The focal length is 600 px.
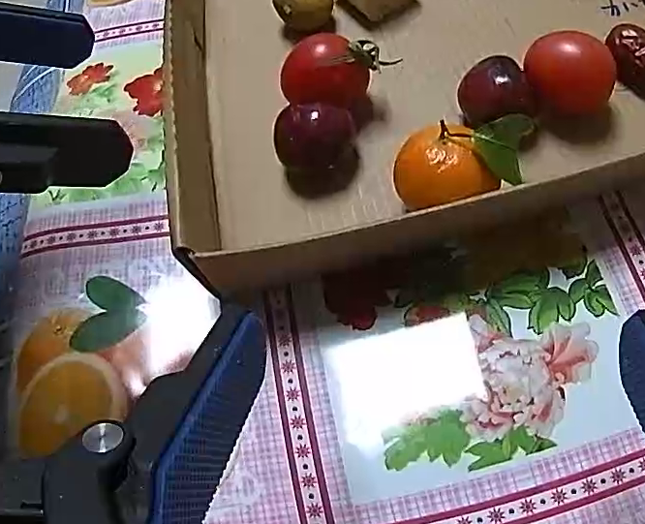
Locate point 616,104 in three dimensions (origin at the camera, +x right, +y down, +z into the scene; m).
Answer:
(0.116, -0.061, 0.210)

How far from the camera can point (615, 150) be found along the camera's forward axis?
7.92 inches

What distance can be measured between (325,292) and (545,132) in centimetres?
10.2

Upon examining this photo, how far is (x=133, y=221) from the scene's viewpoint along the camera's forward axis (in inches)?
9.05

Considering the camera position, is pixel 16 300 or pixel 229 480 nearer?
pixel 229 480

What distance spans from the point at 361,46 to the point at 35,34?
0.120m

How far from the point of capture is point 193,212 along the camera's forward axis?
0.194 metres

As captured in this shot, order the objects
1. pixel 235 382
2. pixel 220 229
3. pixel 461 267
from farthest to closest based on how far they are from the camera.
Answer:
pixel 220 229, pixel 461 267, pixel 235 382

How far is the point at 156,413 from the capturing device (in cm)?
9.2

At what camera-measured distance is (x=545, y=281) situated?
18.9 centimetres

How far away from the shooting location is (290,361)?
0.193 meters

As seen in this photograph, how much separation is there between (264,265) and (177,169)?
0.139 ft

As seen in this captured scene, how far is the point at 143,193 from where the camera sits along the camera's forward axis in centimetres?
23.6

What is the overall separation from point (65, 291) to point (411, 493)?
142 mm

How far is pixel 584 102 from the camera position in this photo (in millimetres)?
194

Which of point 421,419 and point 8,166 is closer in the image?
point 8,166

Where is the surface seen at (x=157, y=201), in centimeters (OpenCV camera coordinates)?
(-6.7, -2.2, 23.3)
